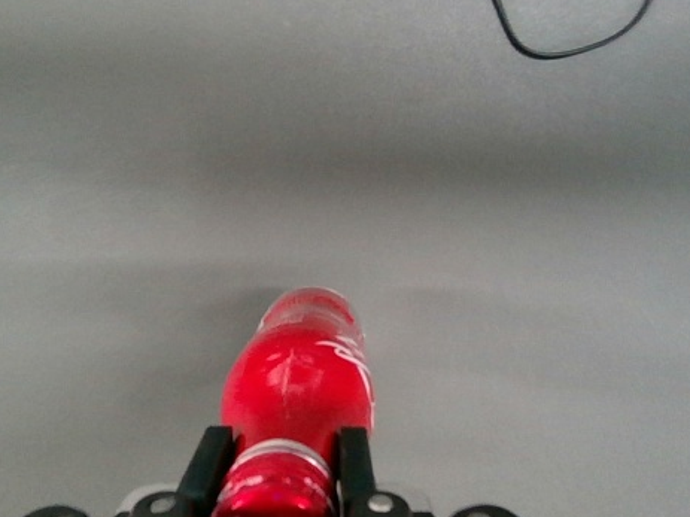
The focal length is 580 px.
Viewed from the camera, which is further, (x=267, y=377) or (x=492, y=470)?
(x=492, y=470)

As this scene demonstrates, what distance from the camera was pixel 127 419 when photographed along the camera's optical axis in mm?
401

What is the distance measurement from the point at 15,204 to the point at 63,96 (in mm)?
82

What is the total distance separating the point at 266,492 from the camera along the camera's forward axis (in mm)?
114

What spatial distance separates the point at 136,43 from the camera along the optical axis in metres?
0.372

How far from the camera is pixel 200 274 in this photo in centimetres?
38.9

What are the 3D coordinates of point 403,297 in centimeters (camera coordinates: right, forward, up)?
(3.9, 39.0, -2.6)

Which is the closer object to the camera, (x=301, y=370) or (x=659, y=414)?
(x=301, y=370)

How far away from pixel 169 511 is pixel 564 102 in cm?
35.4

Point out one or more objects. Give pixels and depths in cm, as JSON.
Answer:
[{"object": "bottle", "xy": [297, 383], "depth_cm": 15.6}]

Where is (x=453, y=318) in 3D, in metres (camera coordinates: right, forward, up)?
(0.073, 0.392, -0.040)

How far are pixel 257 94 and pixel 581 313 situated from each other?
10.25 inches

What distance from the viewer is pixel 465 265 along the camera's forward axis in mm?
388

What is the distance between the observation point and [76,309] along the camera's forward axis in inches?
15.42

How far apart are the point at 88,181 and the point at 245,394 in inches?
11.14

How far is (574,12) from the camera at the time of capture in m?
0.370

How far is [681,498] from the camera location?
40.4 centimetres
